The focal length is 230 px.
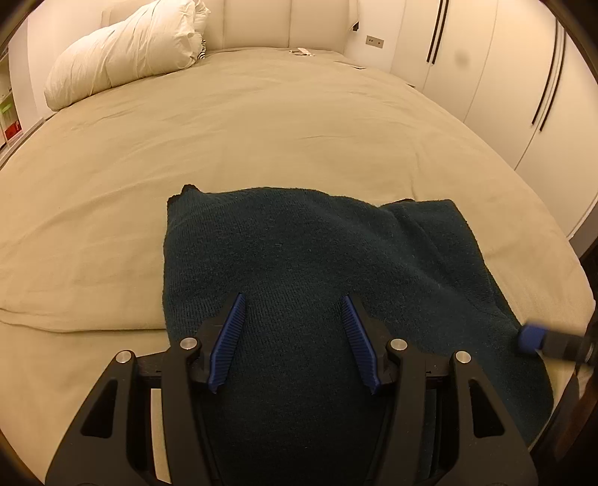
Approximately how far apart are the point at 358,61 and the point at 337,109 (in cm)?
151.1

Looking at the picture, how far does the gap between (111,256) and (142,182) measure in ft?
0.434

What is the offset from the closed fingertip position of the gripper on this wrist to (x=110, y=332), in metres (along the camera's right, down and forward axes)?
(-0.178, 0.051, 0.032)

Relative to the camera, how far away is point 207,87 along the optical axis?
56.7cm

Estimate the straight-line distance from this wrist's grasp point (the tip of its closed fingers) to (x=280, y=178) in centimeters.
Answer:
21.7

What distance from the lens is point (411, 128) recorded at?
0.483 metres

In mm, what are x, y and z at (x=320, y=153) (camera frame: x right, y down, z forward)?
(44, -145, 354)

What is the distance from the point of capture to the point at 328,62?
2.991ft

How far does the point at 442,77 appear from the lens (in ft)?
3.701

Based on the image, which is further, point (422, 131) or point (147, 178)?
point (422, 131)

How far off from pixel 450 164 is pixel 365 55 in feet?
5.427

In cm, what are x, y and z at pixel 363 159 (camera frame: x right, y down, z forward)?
(11.8, -14.1, 35.7)

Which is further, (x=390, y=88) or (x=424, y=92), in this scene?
(x=424, y=92)

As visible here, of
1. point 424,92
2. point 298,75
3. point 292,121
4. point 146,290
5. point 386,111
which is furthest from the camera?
point 424,92

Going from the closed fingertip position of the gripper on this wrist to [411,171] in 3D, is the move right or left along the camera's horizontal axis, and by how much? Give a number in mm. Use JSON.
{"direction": "right", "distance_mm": 207}

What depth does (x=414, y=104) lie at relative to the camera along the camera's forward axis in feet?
2.068

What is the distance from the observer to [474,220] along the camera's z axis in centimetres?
30.3

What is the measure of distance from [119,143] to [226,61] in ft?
2.709

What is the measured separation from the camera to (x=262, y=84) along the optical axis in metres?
0.589

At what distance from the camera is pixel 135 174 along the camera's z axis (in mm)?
299

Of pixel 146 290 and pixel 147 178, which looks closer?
pixel 146 290

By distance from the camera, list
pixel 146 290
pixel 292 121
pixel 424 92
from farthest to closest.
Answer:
pixel 424 92, pixel 292 121, pixel 146 290

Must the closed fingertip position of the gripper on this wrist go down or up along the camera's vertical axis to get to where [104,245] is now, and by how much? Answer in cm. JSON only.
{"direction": "up", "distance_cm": 3.3}

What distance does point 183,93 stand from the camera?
1.766ft

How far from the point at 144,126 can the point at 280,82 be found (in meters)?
0.434

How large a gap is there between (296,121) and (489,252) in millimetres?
427

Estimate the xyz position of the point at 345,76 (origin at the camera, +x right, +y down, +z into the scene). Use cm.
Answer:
(21.0, -66.9, 73.7)
